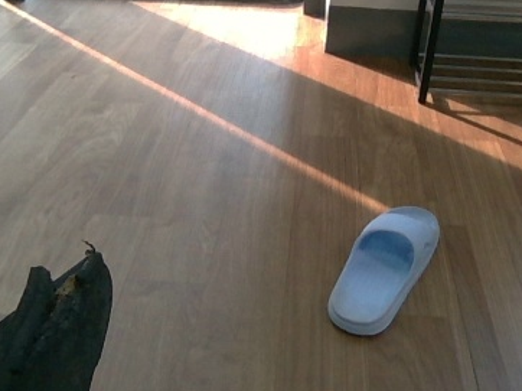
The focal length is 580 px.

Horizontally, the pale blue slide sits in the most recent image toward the right.
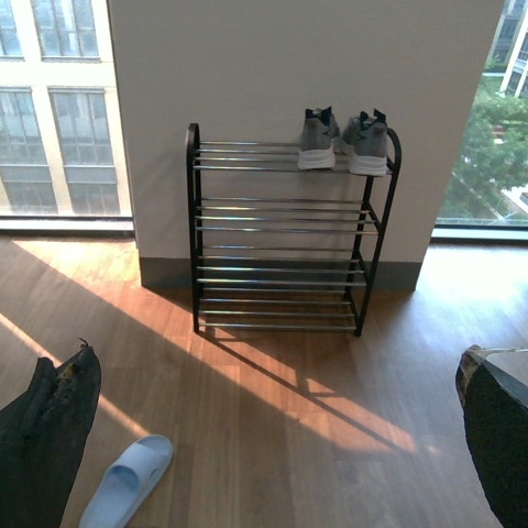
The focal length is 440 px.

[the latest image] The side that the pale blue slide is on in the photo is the left.
